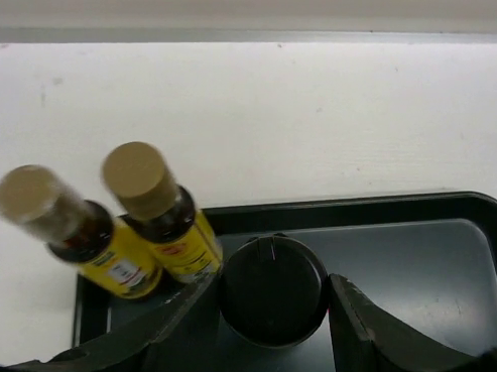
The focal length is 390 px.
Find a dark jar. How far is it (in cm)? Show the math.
Pixel: (273, 299)
Edge pixels: (274, 234), (274, 347)
Apparent size = 347 - 234 = 113 px
Actual size ≈ 4.2 cm
Depth = focal length * actual size / apparent size = 390 * 4.2 / 113 = 14.5 cm
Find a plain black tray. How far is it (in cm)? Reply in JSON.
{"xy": [455, 254], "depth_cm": 32.5}
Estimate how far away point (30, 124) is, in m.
0.352
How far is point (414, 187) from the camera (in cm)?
34.5
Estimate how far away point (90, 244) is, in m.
0.205
